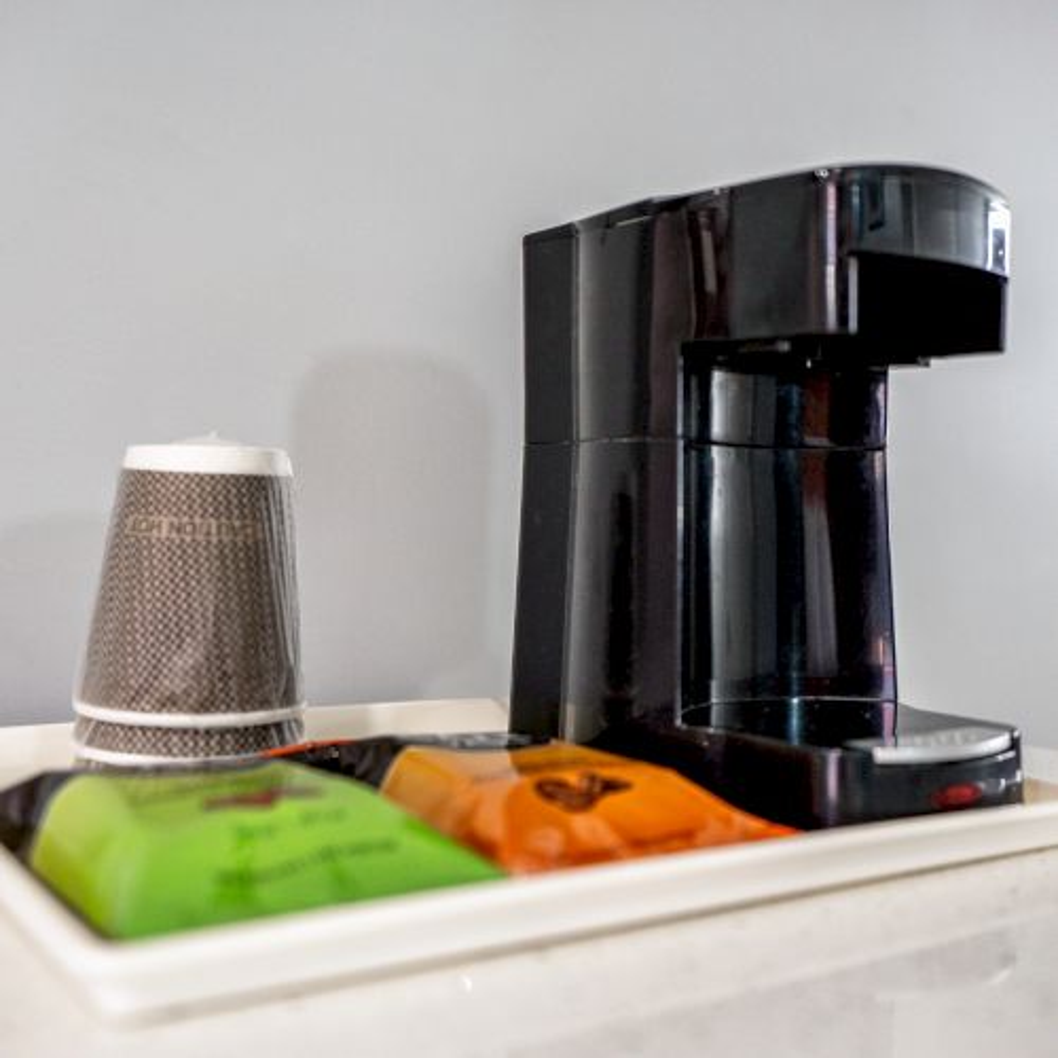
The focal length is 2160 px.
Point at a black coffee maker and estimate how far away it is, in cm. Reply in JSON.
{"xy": [748, 483], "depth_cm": 86.6}
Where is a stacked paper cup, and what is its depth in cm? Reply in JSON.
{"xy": [193, 612], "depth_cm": 79.1}
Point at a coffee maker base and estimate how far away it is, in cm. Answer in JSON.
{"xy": [834, 760], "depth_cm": 76.0}
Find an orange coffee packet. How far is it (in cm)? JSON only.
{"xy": [563, 807], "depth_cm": 70.7}
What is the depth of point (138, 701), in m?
0.788
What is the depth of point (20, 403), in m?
0.896
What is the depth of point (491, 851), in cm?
68.8
